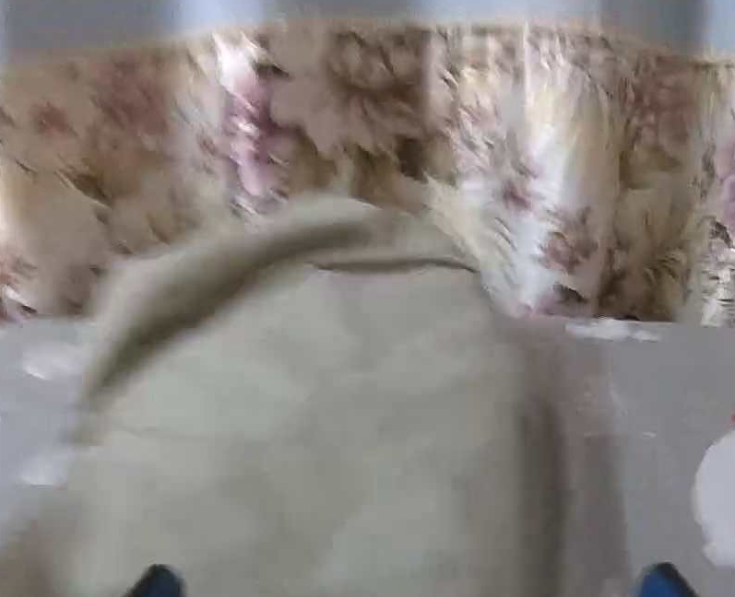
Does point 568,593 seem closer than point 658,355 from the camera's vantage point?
Yes

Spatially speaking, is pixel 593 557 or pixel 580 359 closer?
pixel 593 557

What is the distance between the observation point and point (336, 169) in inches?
20.37

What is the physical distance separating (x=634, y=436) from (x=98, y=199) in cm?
52.6

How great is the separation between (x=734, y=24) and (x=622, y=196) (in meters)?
0.214

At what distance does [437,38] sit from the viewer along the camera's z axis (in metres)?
0.483

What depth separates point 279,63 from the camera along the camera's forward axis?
1.497 feet

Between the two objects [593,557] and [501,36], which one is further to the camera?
[501,36]

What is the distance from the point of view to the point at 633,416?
319 mm

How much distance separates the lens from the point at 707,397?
0.335 metres

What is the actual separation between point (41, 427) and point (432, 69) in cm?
44.3

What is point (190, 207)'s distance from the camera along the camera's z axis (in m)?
0.596

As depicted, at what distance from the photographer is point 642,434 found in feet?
0.998

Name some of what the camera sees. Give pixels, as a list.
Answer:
- garment [314, 488]

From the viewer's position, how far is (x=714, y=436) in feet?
0.974

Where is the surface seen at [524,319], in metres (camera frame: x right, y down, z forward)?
(0.125, 0.015, 0.445)

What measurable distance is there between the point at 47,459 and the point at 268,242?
0.204 meters

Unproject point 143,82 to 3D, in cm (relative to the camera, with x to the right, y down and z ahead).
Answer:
(-22.7, -22.8, 51.9)
